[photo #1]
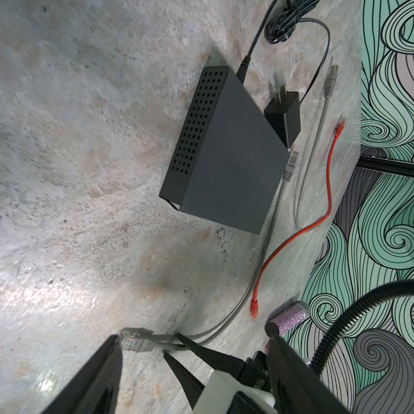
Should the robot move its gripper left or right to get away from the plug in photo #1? left
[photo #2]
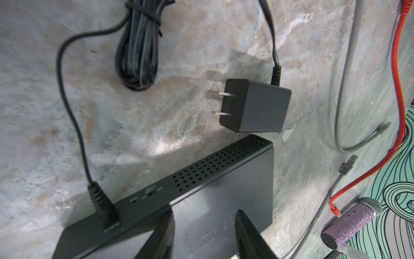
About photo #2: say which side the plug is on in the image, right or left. left
